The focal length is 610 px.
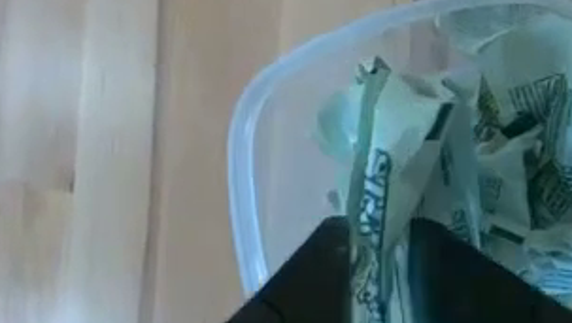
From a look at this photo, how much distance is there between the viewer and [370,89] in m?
0.110

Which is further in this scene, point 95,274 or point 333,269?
point 95,274

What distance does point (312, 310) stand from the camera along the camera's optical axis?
0.235 feet

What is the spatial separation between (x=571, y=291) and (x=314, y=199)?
0.085m

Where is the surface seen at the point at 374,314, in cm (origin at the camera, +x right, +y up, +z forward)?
(1.5, -2.6, 10.5)

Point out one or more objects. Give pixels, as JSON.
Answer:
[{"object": "clear squarish cup", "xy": [461, 218]}]

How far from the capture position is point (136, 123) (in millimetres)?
224

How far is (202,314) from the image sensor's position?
21.1 cm

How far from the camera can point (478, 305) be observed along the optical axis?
7.2 centimetres

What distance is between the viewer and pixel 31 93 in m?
0.252

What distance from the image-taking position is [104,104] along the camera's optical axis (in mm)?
232

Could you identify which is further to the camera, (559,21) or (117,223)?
(117,223)

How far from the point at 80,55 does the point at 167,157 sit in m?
0.058

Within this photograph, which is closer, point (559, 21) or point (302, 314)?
point (302, 314)

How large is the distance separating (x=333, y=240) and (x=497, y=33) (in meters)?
0.050

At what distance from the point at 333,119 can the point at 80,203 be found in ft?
0.495

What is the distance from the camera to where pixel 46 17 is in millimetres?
247

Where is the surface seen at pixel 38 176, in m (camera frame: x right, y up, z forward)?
(-0.098, -0.006, 0.251)
